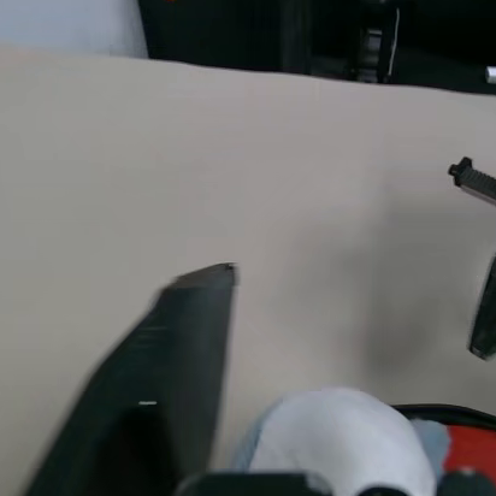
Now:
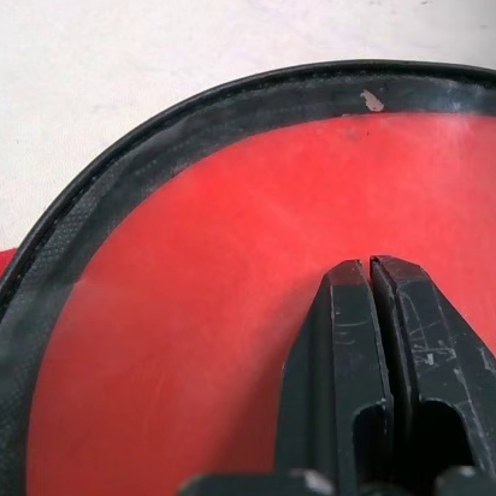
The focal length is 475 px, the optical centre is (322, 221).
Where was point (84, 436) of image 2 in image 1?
out of view
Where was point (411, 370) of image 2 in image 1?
on the gripper
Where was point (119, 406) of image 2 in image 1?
out of view
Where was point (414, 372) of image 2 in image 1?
on the gripper
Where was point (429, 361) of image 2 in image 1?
on the gripper
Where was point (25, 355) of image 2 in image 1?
out of view
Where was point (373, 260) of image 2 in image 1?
out of view
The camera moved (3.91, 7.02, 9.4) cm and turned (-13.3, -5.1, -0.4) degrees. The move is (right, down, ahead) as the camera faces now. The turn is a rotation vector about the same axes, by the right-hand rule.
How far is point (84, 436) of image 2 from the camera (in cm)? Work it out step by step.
Match in image 1: out of view, so can't triangulate
Estimated depth ≈ 9.0 cm
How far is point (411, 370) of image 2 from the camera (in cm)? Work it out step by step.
Match in image 1: it moves with the camera, so can't triangulate
Estimated depth ≈ 6.3 cm
